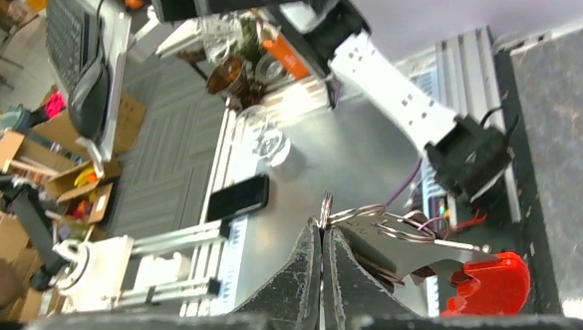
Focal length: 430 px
Does the spot at (x=380, y=73) fall at a range of less than 40 inches from the camera?
(1) Yes
(2) No
Answer: 1
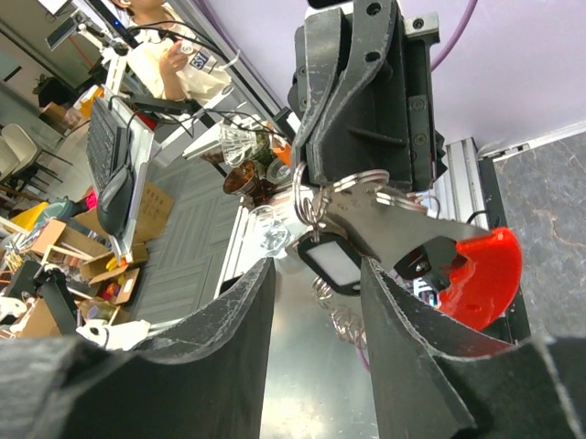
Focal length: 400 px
Does the spot at (x=113, y=235) fall at a range of less than 10 inches from the camera?
(1) No
(2) Yes
Answer: 1
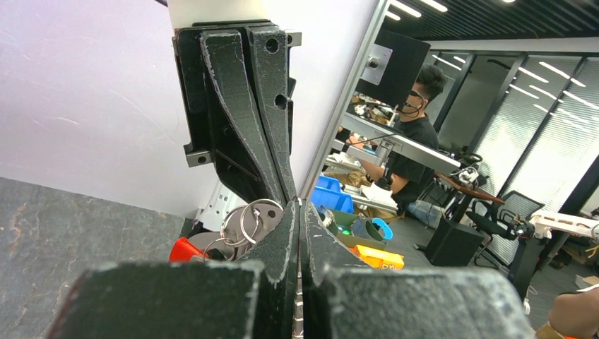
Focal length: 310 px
Does the spot at (x=489, y=233) fall at a range of less than 70 inches from the camera?
(1) Yes
(2) No
Answer: 2
